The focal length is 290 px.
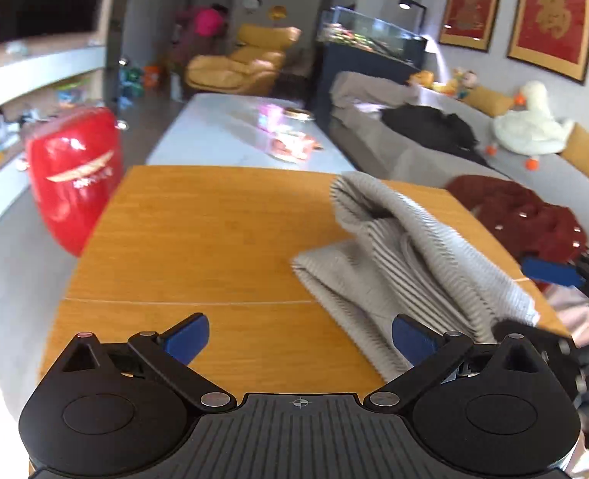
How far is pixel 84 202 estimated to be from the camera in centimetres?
52.0

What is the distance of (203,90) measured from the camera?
213.8 cm

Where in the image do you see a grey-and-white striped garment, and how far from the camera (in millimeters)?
[410, 254], 191 millimeters

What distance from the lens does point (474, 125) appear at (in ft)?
4.99

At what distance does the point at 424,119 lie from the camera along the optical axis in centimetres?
136.2

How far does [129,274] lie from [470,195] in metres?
1.04

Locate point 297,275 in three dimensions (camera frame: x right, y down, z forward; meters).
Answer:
(0.003, 0.035, 0.272)

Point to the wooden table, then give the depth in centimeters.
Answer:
(207, 239), 29.0 centimeters

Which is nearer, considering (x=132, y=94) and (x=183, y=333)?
(x=183, y=333)

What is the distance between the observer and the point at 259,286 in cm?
25.2

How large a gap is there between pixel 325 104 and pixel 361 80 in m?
0.41

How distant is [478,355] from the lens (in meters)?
0.08

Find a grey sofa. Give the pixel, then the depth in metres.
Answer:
(414, 162), 1.257 metres

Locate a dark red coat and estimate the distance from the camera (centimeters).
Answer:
(529, 216), 67.9 centimeters

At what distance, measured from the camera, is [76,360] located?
2.70 inches

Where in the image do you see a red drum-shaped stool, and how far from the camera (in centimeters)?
[72,181], 46.7 centimeters

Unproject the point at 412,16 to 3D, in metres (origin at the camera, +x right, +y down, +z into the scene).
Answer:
(1.281, -2.461, 2.242)

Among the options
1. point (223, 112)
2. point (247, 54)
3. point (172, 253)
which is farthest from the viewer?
point (247, 54)

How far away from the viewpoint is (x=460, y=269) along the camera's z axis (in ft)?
0.56

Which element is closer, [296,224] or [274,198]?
[296,224]

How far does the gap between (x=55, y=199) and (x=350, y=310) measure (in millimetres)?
647

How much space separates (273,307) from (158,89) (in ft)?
15.10
